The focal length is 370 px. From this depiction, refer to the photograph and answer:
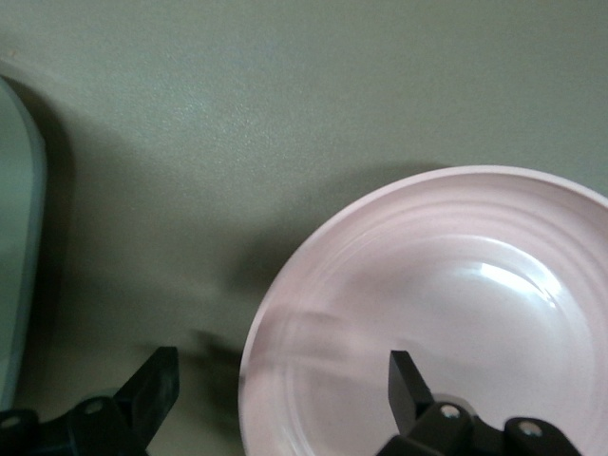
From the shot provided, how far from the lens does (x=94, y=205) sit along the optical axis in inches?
6.58

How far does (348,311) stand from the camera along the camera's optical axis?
0.557 feet

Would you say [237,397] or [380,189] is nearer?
[380,189]

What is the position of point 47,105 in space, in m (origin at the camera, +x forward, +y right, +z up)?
(0.163, -0.116, 0.056)

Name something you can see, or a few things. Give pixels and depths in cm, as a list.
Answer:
- pink plate (446, 305): 17.1 cm

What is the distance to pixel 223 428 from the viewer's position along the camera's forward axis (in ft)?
0.59

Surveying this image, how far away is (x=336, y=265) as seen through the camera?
0.16 m

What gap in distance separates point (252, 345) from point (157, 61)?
131 millimetres

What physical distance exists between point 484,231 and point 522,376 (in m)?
0.07

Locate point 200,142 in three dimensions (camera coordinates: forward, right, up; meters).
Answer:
(0.165, -0.048, 0.041)

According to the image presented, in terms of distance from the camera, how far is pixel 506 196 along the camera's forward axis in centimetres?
15.9

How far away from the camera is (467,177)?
15.2 centimetres

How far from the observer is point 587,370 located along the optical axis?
173 millimetres

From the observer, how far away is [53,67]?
0.16 meters

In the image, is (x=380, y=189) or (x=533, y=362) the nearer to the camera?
(x=380, y=189)

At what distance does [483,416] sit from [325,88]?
17.1 centimetres

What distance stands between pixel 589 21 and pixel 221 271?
199 millimetres
